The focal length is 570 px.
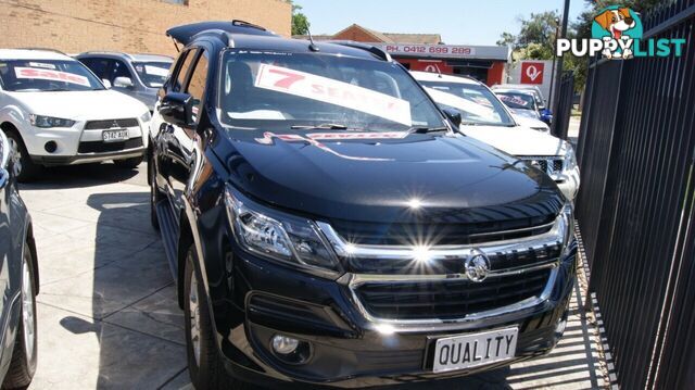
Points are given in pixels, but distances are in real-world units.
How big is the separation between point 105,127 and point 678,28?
696 centimetres

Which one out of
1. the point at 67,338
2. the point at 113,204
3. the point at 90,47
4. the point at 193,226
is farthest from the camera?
the point at 90,47

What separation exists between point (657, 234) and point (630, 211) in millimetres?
662

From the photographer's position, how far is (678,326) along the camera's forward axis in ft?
8.02

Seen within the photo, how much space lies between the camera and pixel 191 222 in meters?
2.79

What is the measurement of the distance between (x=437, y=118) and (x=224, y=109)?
143cm

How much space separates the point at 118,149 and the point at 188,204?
5671mm

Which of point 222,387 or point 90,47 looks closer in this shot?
point 222,387

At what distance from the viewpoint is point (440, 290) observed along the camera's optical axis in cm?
227

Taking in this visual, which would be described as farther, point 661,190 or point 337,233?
point 661,190

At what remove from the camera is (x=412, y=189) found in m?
2.43

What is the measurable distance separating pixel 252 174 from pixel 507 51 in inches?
1401

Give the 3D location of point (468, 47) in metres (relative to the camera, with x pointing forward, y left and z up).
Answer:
(35.31, -7.51, 9.16)

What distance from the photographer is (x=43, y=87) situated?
8.18 m

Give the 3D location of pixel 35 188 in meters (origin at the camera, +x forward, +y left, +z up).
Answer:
(7.54, 4.13, 0.09)

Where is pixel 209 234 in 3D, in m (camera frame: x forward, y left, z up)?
(2.47, 0.60, -0.17)

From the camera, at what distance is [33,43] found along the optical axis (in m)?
18.1

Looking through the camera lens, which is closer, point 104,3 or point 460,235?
point 460,235

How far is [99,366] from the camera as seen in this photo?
10.6 feet

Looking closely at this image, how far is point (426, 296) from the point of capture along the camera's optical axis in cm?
225

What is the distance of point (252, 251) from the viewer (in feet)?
7.35

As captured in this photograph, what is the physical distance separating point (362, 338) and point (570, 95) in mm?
10868

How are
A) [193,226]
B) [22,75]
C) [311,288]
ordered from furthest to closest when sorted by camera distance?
[22,75] > [193,226] > [311,288]
